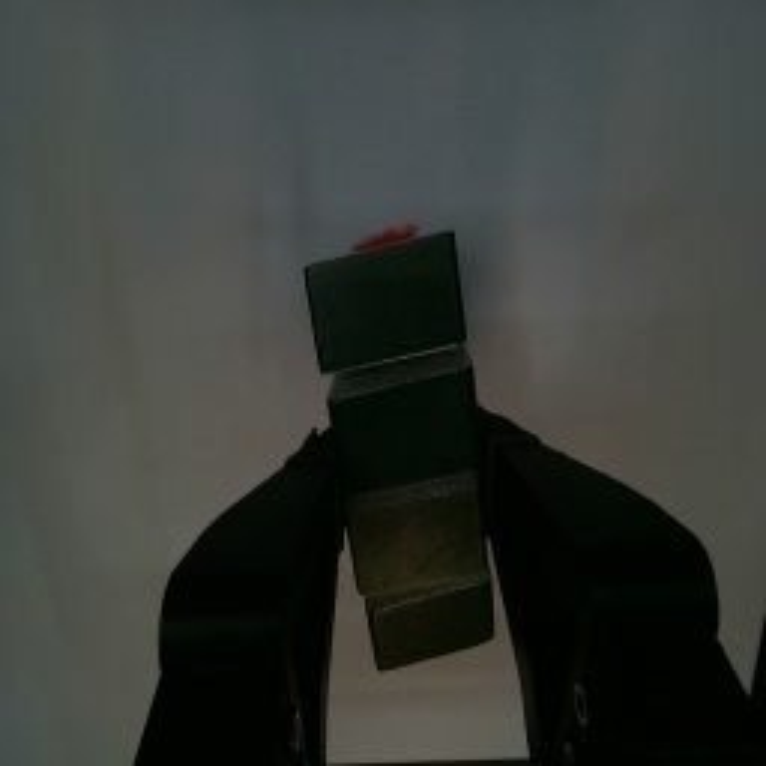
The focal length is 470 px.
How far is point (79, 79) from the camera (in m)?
0.161
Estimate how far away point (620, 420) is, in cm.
18.0
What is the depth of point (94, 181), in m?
0.169
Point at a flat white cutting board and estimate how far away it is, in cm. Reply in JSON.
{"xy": [181, 181], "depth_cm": 16.7}
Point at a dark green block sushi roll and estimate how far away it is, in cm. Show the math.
Location: (384, 315)
Opposite edges: (311, 320), (460, 286)
Apparent size = √((460 − 311)² + (320 − 286)²) = 153 px
Real size ≈ 3.7 cm
Depth = focal length × real size / apparent size = 470 × 3.7 / 153 = 11.4 cm
